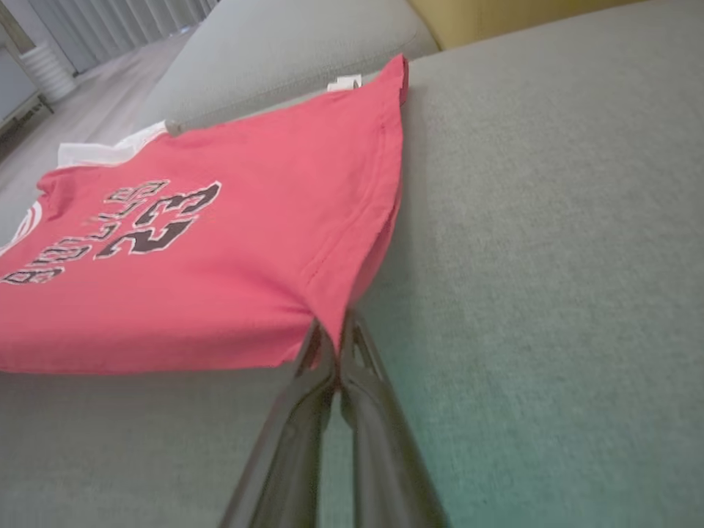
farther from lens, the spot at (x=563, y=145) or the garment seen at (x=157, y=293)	spot at (x=563, y=145)
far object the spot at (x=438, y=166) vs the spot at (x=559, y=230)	spot at (x=438, y=166)
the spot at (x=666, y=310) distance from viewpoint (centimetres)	15.4
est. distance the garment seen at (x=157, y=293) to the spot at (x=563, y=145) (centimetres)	24.9
